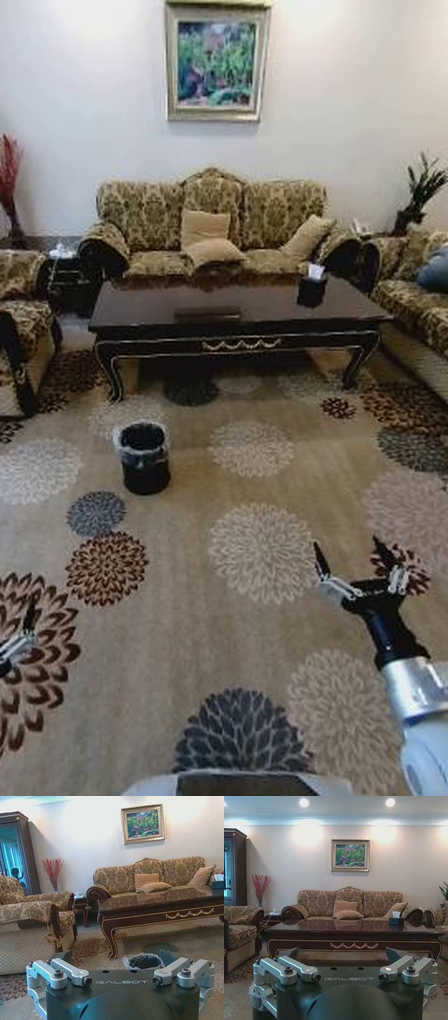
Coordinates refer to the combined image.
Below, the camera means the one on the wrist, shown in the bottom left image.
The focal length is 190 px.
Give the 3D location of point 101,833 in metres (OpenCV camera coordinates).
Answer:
(-0.198, -1.456, 3.703)

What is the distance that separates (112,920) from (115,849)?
2344mm

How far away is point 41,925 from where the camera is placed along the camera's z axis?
4.962 feet

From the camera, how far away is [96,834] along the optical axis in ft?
12.158

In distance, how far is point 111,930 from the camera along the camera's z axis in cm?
181.5

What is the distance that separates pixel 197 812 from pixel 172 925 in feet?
8.079

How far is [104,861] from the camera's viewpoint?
379.4cm

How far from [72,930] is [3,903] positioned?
83.3 cm

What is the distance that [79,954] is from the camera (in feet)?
6.838

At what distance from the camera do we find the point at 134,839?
3.738 m

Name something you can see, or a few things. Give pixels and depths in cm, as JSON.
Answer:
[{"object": "trash bin", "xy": [143, 962], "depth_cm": 128.5}, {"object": "table", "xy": [178, 905], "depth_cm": 178.7}]

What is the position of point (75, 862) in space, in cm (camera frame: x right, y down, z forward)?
(-72.2, -89.5, 378.0)

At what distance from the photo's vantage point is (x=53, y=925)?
168.7cm

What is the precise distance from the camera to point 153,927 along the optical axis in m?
2.627

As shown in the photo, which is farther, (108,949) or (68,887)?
(68,887)

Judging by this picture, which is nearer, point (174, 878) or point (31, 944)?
point (31, 944)

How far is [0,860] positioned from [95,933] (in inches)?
87.00

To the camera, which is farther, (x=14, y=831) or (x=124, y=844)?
(x=124, y=844)
